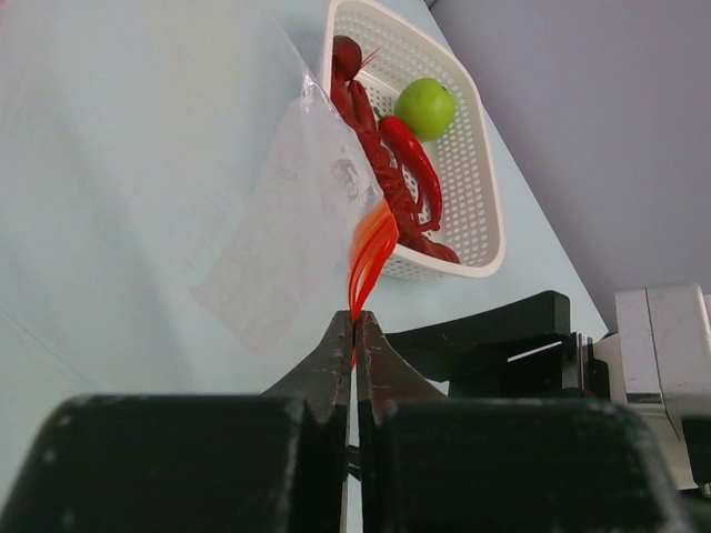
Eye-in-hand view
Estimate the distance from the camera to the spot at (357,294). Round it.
The z-distance from the camera to the spot at (357,294) is 0.13 m.
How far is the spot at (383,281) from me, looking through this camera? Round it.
The distance from the camera to the spot at (383,281) is 0.48 m.
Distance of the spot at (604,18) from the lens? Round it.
From the lens, the spot at (604,18) is about 0.65 m away.
